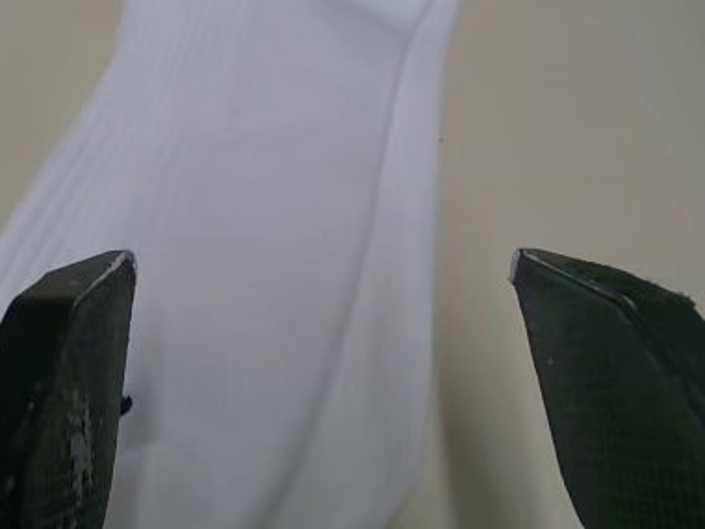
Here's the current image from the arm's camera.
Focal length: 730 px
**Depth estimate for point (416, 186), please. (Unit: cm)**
Estimated at 16.4 centimetres.

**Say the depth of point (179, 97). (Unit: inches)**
Point (179, 97) sits about 7.1 inches away.

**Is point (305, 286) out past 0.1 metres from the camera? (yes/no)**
yes

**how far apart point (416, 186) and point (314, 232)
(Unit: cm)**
It comes to 2.5 centimetres.

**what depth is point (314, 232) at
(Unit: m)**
I'd say 0.157 metres.

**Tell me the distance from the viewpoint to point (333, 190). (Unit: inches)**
It's roughly 6.4 inches from the lens.

